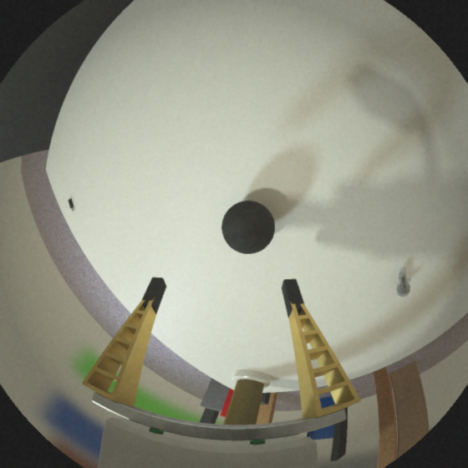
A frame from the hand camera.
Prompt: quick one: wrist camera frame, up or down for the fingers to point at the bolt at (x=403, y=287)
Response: It's down.

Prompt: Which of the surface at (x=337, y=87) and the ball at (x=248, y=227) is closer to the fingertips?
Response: The closer one is the ball at (x=248, y=227).

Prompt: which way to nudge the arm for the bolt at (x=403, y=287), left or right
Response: Confirmed: right.

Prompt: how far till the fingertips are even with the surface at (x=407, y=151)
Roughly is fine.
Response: Approximately 4 centimetres.

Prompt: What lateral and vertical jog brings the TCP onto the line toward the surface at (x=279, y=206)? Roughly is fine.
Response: I'd say 5 centimetres right and 3 centimetres up.

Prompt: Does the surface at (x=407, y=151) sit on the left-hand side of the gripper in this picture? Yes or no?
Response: No.

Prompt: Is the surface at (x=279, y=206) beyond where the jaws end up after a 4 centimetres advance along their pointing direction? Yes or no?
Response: Yes.

